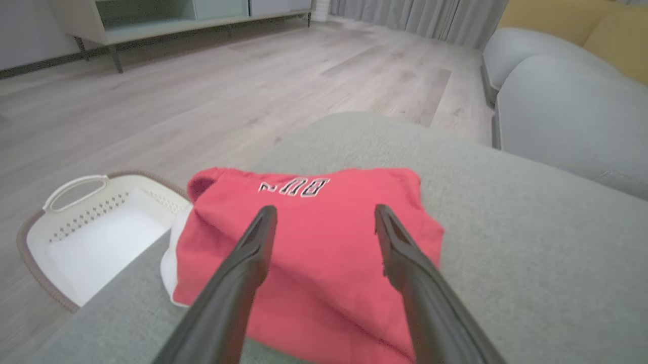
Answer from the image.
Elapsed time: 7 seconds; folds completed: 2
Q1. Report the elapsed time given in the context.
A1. The elapsed time is 7 seconds.

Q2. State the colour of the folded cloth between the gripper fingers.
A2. Red

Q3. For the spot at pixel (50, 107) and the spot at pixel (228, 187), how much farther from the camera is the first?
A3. Approximately 76.5 centimeters

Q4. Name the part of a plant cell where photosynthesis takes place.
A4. The chloroplast

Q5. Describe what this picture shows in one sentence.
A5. Two dark gripper fingers are held over a folded red garment on a grey-green surface, with a basket, a sofa and a cabinet in the room around it.

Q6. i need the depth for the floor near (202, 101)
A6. Approximately 110.2 centimeters

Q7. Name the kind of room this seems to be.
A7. A living room

